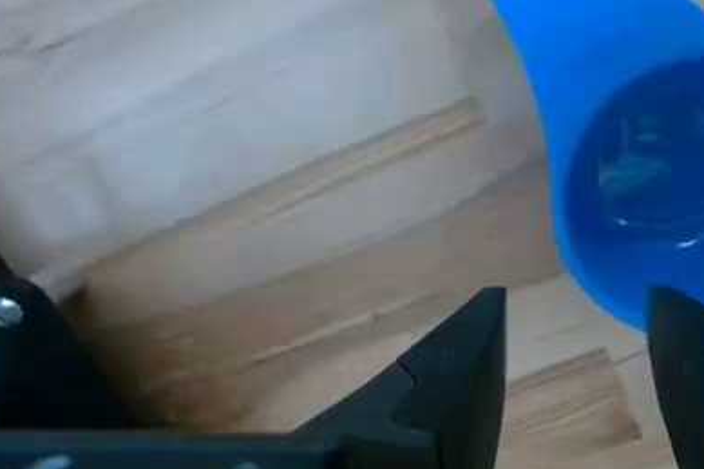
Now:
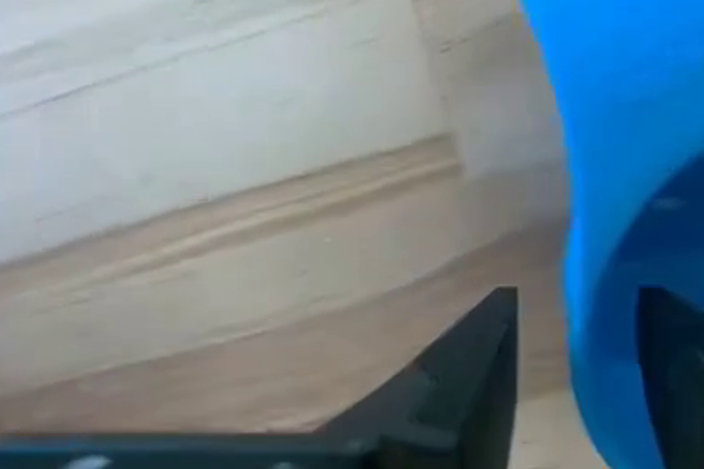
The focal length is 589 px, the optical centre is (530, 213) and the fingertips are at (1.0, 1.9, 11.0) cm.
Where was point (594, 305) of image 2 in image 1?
[570, 218]
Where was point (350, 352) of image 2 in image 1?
[425, 254]
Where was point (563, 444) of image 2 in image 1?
[575, 312]
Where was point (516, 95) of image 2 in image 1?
[512, 66]
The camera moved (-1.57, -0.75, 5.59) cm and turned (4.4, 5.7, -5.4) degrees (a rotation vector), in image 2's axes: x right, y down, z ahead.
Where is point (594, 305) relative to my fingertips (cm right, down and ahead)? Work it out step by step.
Match in image 1: (570, 218)
Lens distortion: small
With the camera's turn undone = (570, 218) rotated by (-4.4, -5.7, 5.4) degrees = (509, 264)
Shift in x = 509 - 594 = -85 px
Pixels from centre = 509 - 530 = -21 px
Depth = (focal length * move right - pixels from centre * move ahead) / shift = (589 * (-1.57) - (-21) * 5.59) / (-85) = (-924.73 - (-117.39)) / (-85) = -807.34 / (-85) = 9.5 cm
Right of the camera = (x - centre x) * depth / focal length = (594 - 530) * 9.5 / 589 = 1.0 cm
Down from the camera = (y - centre y) * depth / focal length = (305 - 213) * 9.5 / 589 = 1.5 cm
From the fingertips = (right, down, depth) - fingertips = (1.0, 1.5, 9.5) - (1.0, 1.9, 11.0) = (0.0, -0.4, -1.5) cm
Between the fingers? yes
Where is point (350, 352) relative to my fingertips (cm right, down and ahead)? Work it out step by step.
Match in image 1: (425, 254)
Lens distortion: small
With the camera's turn undone = (425, 254) rotated by (-4.4, -5.7, 5.4) degrees = (357, 288)
Shift in y = 288 - 352 = -64 px
Pixels from centre = 288 - 213 = 75 px
Depth = (focal length * move down - pixels from centre * move ahead) / shift = (589 * (-0.75) - 75 * 5.59) / (-64) = (-441.75 - 419.25) / (-64) = -861 / (-64) = 13.5 cm
Right of the camera = (x - centre x) * depth / focal length = (350 - 530) * 13.5 / 589 = -4.1 cm
Down from the camera = (y - centre y) * depth / focal length = (352 - 213) * 13.5 / 589 = 3.2 cm
From the fingertips = (right, down, depth) - fingertips = (-4.1, 3.2, 13.5) - (1.0, 1.9, 11.0) = (-5.1, 1.3, 2.5) cm
Between the fingers? no
